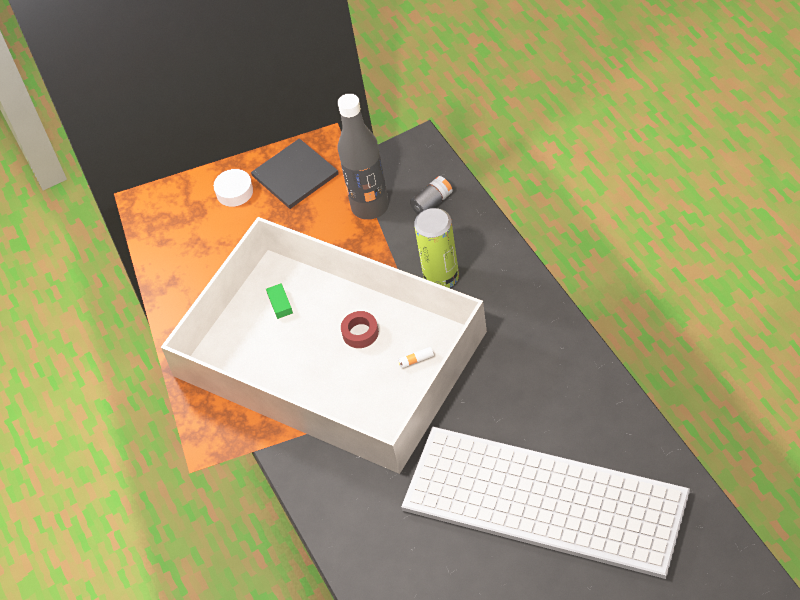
(1) What distance separates the bottle near x=361, y=162 from the camera? Report lengths in m.
Solution: 2.22
(2) Camera-to-block near x=279, y=301 range? Report lengths in m.
Solution: 2.23
(3) What is the depth value of the point at x=221, y=428? Report lengths in m.
Solution: 2.13
(4) What is the depth value of the keyboard near x=548, y=501? Report lengths in m.
Solution: 1.98
(5) What's the straight distance from the block near x=279, y=301 over to the keyboard near x=548, y=501? Report lengths in m.
Solution: 0.52
(6) How far away does the point at x=563, y=543 sit from the point where this was shot? Report lengths in m.
Solution: 1.95
(7) Depth reading at the point at x=684, y=417? Report lengths in m.
Solution: 2.82
